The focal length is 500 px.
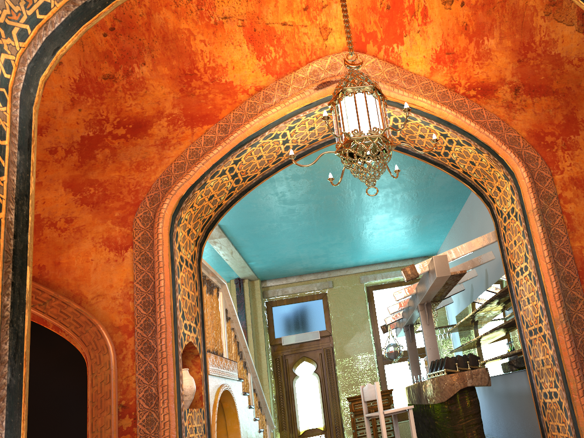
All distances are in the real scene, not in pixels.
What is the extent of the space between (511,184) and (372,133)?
6.88ft

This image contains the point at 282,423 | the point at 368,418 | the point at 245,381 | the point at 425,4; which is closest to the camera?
the point at 425,4

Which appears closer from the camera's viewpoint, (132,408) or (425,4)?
(132,408)

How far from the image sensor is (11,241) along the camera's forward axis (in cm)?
282

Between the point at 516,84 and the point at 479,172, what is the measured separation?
107 cm

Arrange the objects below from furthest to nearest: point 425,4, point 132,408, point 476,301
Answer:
point 476,301 > point 425,4 > point 132,408

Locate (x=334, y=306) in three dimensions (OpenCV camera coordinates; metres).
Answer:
(1.06, 2.19, 12.51)

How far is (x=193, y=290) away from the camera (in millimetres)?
5735

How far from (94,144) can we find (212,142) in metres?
1.11

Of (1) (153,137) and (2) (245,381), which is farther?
(2) (245,381)

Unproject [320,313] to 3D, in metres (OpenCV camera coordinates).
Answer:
(0.72, 2.38, 12.66)

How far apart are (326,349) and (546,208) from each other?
27.5ft

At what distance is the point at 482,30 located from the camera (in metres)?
5.37

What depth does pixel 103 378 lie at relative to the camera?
4721 millimetres

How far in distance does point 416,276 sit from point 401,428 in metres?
6.88

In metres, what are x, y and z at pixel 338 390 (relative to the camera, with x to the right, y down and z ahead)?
(1.15, 4.15, 11.96)

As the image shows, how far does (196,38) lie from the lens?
18.2 ft

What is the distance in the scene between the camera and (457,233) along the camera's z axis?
10.1 meters

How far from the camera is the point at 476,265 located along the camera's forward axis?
7.22 m

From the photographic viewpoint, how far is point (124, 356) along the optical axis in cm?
481

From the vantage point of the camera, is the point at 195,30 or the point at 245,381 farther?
the point at 245,381

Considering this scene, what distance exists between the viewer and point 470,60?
5.44m

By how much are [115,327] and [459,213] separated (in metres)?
6.97
